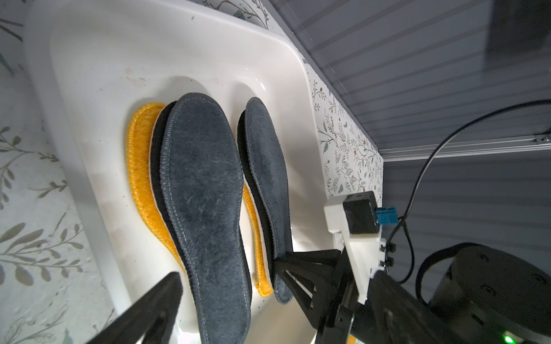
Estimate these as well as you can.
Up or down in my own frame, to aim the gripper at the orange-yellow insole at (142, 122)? It's up.
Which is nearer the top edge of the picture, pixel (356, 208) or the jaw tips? Pixel (356, 208) is nearer the top of the picture than the jaw tips.
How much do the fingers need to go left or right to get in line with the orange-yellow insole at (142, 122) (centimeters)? Maybe 11.6 cm left.
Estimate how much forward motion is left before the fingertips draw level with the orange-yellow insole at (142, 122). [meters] 0.108 m or so.
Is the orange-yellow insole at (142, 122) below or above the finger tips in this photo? The orange-yellow insole at (142, 122) appears above the finger tips in the photo.
